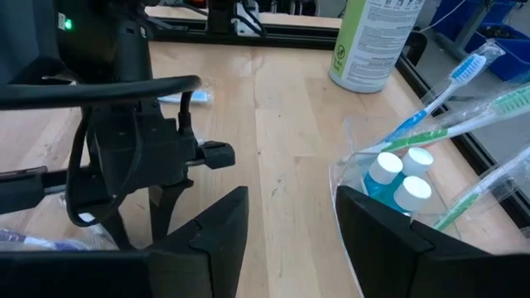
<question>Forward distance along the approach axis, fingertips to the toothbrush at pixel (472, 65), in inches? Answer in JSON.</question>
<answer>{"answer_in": 6.1}</answer>
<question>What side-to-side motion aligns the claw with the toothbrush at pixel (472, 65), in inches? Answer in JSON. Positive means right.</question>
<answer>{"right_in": 6.9}</answer>
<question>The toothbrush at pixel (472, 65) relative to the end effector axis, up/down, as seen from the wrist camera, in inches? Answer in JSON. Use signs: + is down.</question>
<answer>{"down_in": -1.7}</answer>
